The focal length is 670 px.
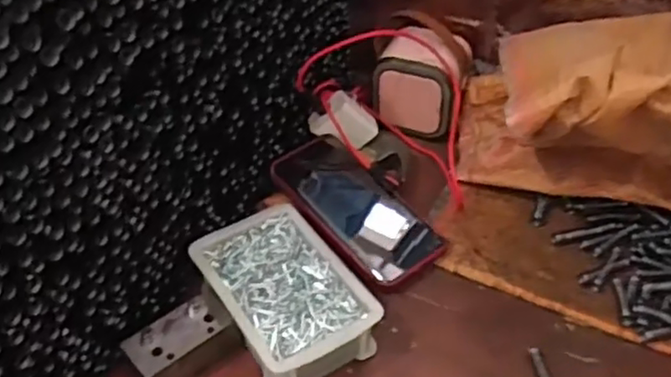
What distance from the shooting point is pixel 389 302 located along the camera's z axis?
552 millimetres

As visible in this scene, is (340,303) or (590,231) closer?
(340,303)

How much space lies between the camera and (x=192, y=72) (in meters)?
0.522

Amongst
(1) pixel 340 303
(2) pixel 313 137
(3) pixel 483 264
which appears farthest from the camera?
(2) pixel 313 137

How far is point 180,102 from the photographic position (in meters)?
0.517

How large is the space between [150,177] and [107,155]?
0.156ft

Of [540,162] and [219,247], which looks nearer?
[219,247]

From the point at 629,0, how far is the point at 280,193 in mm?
355

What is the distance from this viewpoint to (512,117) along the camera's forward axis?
1.565ft

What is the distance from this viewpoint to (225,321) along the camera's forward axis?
49.7cm

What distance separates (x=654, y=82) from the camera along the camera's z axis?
442 mm

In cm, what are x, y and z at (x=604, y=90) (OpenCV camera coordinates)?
(18.1, -6.5, 45.2)

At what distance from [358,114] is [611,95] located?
262 millimetres

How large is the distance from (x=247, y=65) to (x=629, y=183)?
340mm

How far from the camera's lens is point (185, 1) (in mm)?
487

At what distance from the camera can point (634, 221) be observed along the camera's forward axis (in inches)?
23.32

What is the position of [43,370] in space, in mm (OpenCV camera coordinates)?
(-196, 122, 444)

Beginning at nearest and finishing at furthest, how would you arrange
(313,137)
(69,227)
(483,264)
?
(69,227)
(483,264)
(313,137)

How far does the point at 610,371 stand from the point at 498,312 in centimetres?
9.7

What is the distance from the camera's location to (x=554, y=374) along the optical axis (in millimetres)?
495

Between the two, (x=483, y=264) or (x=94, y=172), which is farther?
(x=483, y=264)

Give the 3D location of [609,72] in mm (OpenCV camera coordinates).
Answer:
(185, -78, 455)

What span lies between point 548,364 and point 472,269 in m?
0.107
